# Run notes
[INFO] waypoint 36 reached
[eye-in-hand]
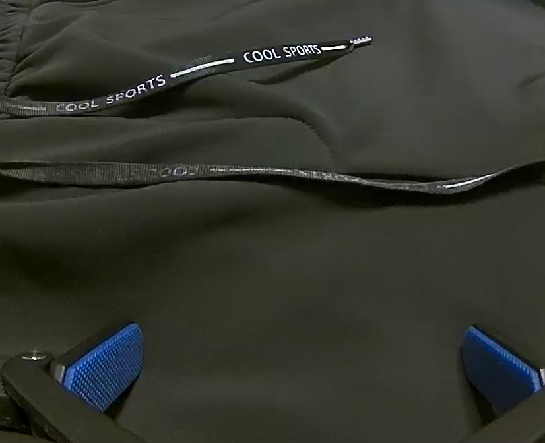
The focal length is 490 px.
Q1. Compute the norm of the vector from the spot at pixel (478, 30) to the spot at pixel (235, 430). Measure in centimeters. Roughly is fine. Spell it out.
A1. twenty-eight centimetres

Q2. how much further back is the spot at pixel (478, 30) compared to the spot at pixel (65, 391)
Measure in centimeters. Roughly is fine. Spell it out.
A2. twenty centimetres

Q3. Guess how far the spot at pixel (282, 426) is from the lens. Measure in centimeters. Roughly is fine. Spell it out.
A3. eleven centimetres

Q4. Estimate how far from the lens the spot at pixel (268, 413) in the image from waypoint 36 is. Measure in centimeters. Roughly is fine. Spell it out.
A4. eleven centimetres

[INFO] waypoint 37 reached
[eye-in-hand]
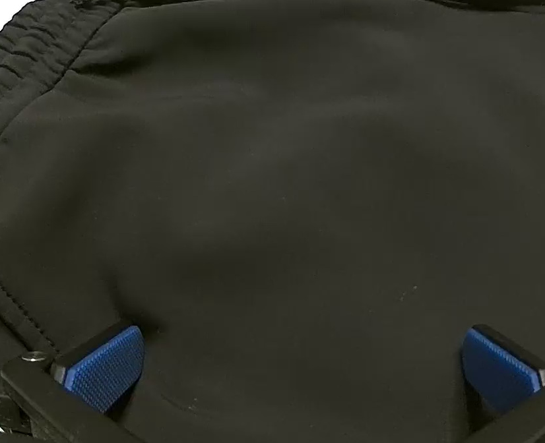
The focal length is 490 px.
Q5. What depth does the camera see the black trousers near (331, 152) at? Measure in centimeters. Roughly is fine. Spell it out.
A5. seventeen centimetres

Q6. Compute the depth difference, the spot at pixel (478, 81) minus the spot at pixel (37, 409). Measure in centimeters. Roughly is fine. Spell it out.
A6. eleven centimetres

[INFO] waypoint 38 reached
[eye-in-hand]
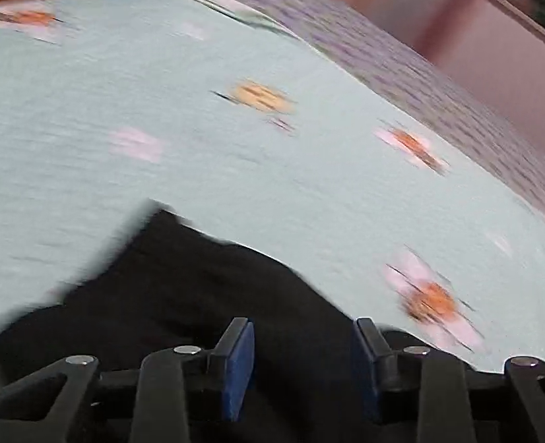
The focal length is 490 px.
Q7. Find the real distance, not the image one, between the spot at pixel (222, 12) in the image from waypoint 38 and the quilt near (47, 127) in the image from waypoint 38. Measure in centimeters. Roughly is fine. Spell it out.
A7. fifty-six centimetres

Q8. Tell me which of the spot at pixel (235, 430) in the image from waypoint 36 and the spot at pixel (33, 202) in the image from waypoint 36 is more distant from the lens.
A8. the spot at pixel (33, 202) in the image from waypoint 36

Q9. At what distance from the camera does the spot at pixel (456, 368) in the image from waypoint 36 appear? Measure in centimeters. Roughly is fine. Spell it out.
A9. thirteen centimetres

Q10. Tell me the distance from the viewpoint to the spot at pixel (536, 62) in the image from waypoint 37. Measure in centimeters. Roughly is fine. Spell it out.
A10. nineteen centimetres

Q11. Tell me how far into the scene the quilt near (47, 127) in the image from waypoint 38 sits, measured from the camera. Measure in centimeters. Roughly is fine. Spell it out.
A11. thirty-eight centimetres

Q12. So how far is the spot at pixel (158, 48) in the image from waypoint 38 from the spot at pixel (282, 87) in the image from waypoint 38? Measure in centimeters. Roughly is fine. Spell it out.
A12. nineteen centimetres

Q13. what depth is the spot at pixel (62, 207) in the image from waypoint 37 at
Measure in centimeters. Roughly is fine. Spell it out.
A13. fifteen centimetres

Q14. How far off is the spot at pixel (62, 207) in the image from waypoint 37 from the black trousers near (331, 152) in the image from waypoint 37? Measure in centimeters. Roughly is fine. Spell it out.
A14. nine centimetres

